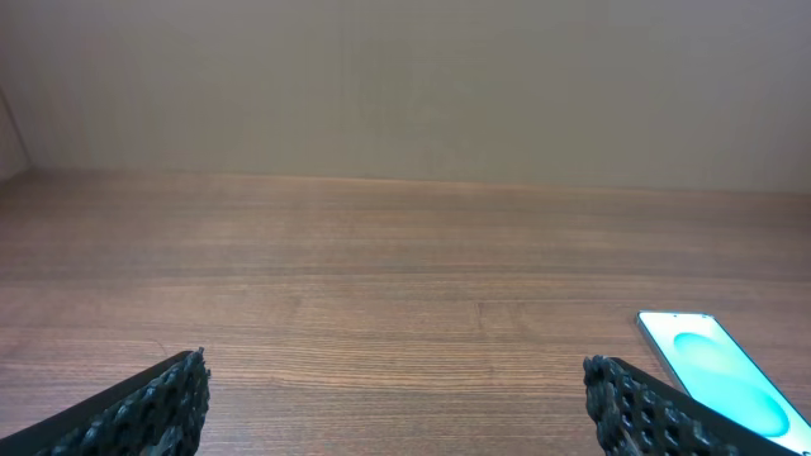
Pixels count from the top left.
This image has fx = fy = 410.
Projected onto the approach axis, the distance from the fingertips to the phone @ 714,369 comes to 0.168 m.
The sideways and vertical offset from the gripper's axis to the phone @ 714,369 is 0.241 m to the right and 0.166 m down.
